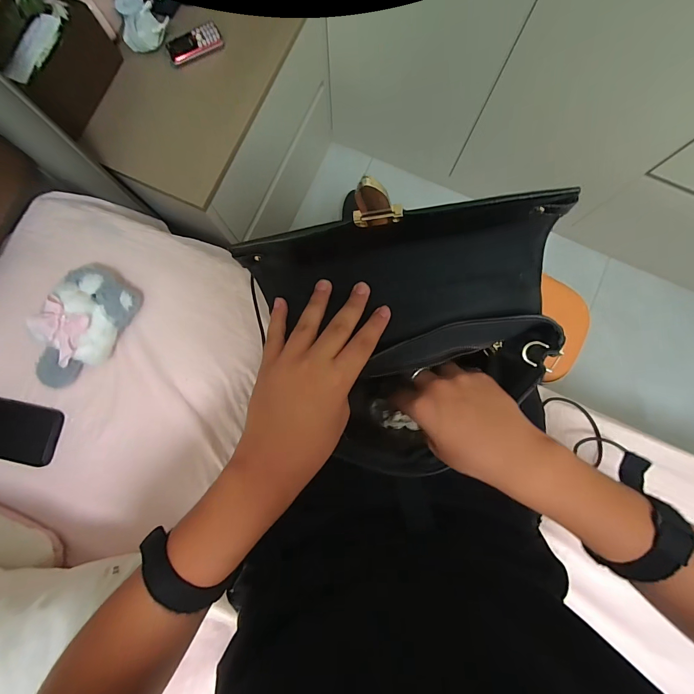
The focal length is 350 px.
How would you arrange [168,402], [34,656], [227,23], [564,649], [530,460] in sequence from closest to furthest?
[530,460], [564,649], [34,656], [168,402], [227,23]

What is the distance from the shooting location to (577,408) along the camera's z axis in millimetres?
530

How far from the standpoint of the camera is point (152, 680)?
0.257m

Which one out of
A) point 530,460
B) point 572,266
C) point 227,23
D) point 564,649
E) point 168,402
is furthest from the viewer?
point 572,266

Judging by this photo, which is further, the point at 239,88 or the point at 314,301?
the point at 239,88

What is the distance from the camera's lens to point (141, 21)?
608 mm

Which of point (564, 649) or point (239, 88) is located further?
point (239, 88)

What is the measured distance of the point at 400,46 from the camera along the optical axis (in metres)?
0.851

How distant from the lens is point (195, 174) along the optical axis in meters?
0.681

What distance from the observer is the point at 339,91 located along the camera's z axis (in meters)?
0.941

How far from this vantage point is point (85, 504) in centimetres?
48.2

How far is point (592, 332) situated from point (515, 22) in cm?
86.1

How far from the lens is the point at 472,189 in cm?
102.3

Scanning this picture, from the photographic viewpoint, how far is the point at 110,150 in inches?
25.37

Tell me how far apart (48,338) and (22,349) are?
0.105 meters

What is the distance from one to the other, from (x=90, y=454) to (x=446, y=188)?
1102mm

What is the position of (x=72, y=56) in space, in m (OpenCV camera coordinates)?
(-0.451, -0.478, 0.569)

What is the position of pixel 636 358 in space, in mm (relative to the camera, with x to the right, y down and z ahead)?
(891, 35, 1065)

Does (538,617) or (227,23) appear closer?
(538,617)

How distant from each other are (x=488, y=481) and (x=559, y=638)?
0.171 meters

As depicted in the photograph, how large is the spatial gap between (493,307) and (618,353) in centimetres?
105.2

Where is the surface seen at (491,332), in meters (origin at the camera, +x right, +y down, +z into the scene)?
(0.131, -0.013, 0.316)

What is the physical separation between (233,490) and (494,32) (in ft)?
3.399
